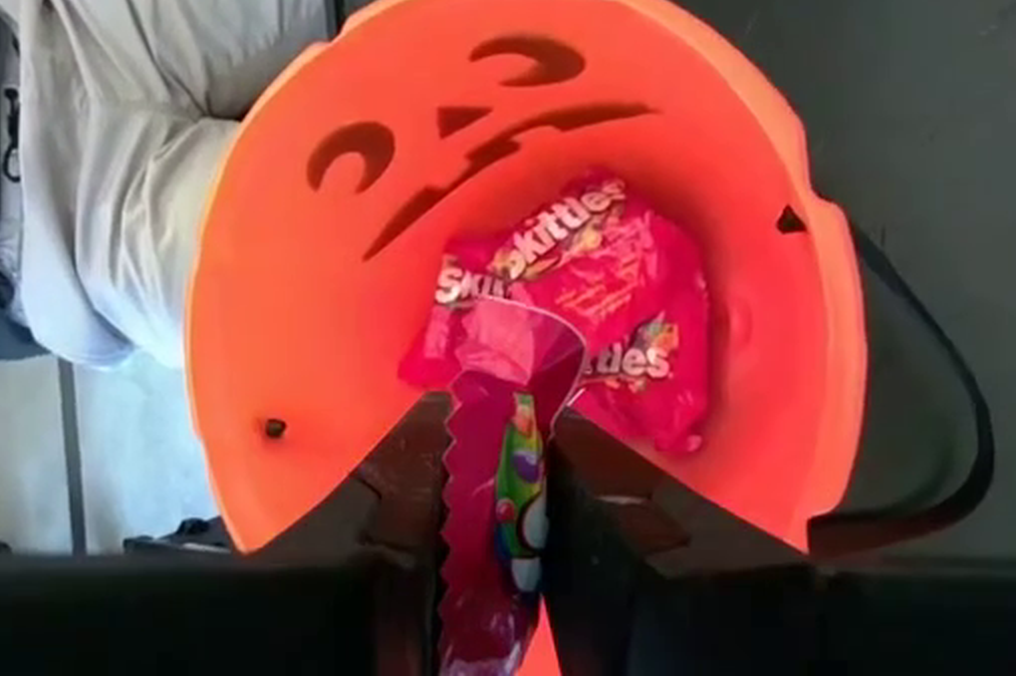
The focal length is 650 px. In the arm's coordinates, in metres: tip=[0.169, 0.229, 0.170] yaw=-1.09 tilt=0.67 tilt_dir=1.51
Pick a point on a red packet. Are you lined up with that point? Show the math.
Red packet: pixel (488, 464)
Spot straight below the gripper: (680, 355)
Error right in the image ≈ 0.012 m (measured parallel to the ground, though from here the point appears left of the landing spot)
Error up in the image ≈ -0.002 m
Image right, in the arm's axes = (cos(yaw), sin(yaw)) = (cos(-1.09), sin(-1.09)) = (0.462, -0.887)
Image up, in the arm's axes = (-sin(yaw), cos(yaw)) = (0.887, 0.462)
Move = error right × image right + error up × image up = 0.012 × (0.462, -0.887) + (-0.002) × (0.887, 0.462) = (0.004, -0.012) m
Target = tip + move = (0.169, 0.229) + (0.004, -0.012) = (0.173, 0.217) m
Distance to move = √(0.004² + (-0.012)²) = 0.013 m
Lined up (within 0.02 m)? 0.013 < 0.02, so yes
